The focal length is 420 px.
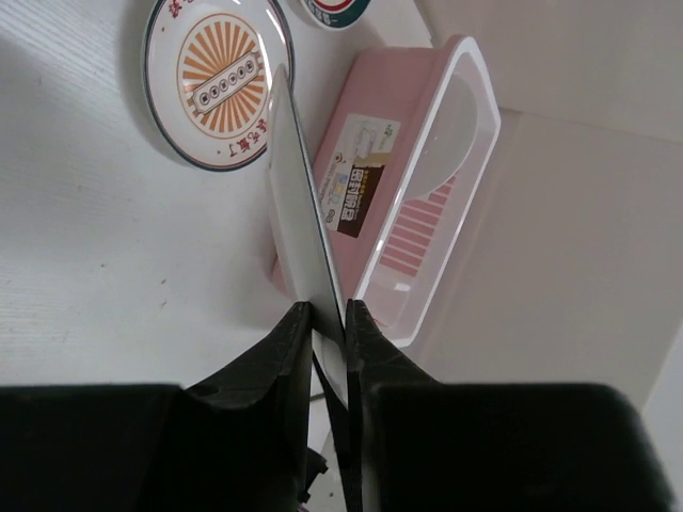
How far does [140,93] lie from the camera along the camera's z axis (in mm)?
339

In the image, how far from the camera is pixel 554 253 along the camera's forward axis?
0.835 metres

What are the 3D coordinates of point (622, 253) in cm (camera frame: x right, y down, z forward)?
(52.6, -1.6, 78.3)

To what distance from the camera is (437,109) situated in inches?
18.76

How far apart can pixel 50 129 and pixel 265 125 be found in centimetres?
21.0

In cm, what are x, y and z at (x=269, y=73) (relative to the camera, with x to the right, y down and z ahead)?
(-8.0, -20.0, 44.0)

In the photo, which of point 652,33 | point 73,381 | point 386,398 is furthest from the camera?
point 652,33

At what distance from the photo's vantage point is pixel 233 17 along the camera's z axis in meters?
0.380

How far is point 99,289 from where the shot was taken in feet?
1.225

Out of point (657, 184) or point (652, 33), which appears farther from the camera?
point (657, 184)

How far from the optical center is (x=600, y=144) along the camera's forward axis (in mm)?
821

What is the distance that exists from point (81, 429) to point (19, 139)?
335 millimetres

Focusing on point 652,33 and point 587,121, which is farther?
point 587,121

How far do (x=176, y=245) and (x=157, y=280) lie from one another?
0.129 feet

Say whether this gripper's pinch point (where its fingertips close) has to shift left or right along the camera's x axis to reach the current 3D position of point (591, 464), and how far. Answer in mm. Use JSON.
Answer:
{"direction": "right", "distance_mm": 24}

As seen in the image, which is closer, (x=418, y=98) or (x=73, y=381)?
(x=73, y=381)

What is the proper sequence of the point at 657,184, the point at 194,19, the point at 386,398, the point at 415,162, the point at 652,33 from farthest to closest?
the point at 657,184 > the point at 652,33 > the point at 415,162 > the point at 194,19 > the point at 386,398

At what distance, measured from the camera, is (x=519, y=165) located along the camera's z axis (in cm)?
88.6

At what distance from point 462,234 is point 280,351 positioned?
87.7 cm

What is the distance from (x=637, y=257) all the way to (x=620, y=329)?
13.7cm

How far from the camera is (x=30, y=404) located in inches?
1.29

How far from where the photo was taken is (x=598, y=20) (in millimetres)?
548

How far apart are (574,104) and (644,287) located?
36.4cm

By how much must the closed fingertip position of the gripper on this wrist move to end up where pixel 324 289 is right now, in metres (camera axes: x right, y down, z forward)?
(-0.001, -0.007, -0.008)

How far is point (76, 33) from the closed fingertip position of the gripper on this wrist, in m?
0.286

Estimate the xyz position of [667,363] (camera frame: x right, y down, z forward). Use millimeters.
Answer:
(572, 179, 732)

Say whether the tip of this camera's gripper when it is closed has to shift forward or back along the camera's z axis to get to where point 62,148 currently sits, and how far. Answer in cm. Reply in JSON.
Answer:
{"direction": "forward", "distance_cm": 15.6}
